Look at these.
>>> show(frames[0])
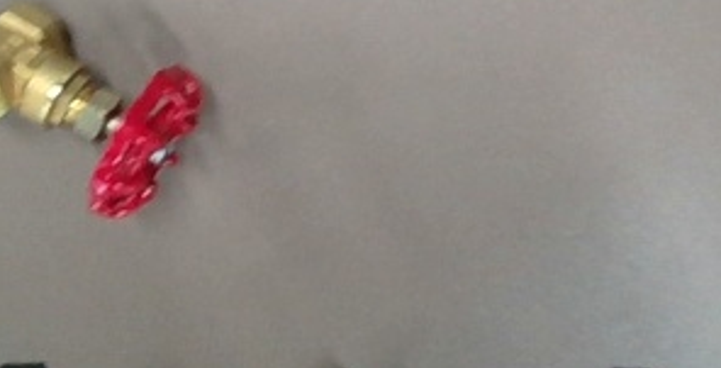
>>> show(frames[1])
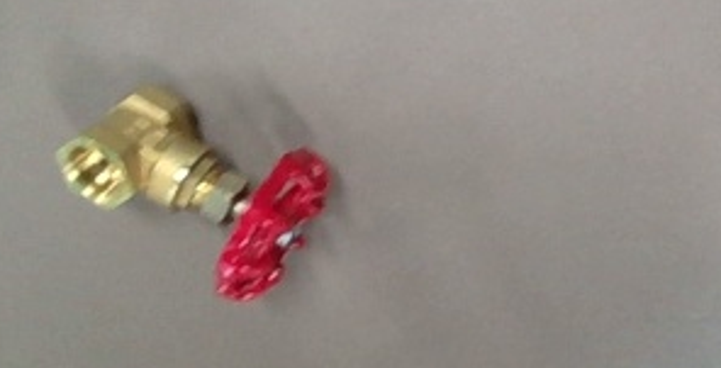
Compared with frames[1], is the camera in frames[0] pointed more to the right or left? right
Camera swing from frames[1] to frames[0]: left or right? right
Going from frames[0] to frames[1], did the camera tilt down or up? up
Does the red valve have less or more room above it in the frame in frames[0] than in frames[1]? less
